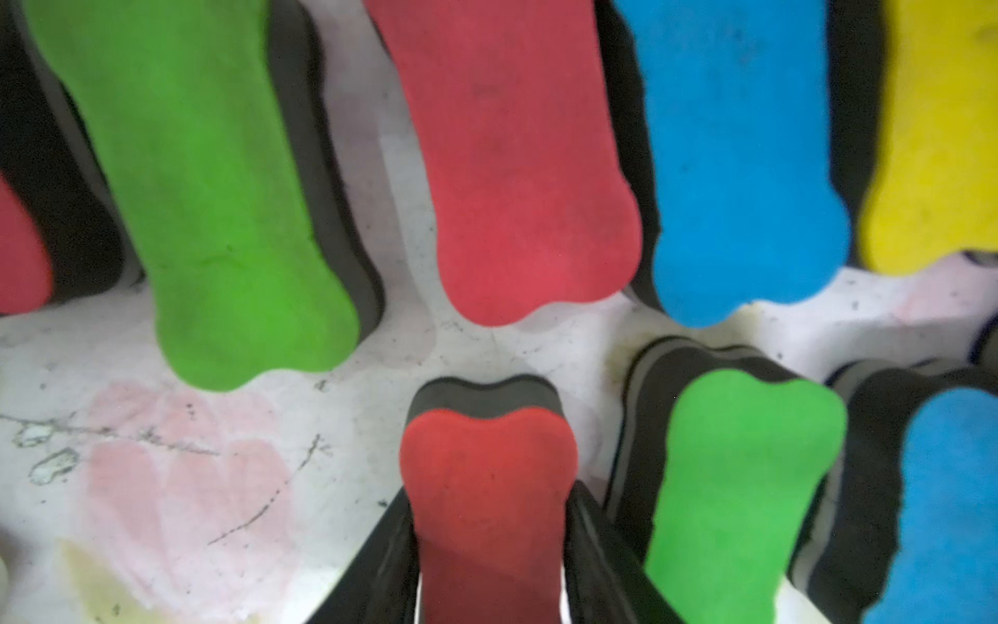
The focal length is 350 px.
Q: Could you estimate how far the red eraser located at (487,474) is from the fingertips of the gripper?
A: 2.9 cm
